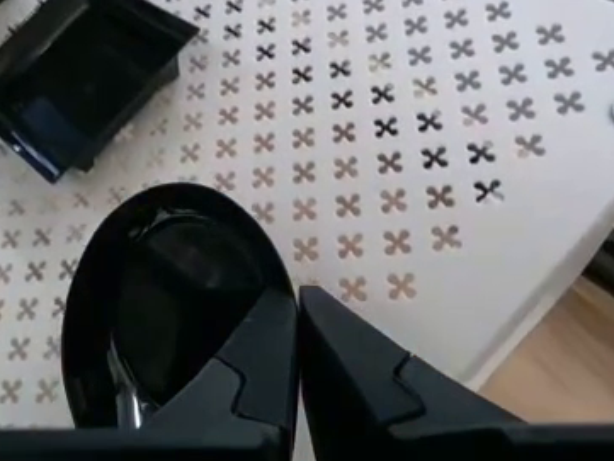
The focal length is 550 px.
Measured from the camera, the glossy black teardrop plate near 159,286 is 13.1 centimetres away.
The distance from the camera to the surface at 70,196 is 16.1 centimetres.
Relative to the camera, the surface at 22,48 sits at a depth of 17.3 centimetres.
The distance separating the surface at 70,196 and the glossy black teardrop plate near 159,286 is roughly 5.3 centimetres.
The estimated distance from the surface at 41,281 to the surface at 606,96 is 15.6 centimetres.
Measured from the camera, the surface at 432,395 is 6.6 centimetres away.
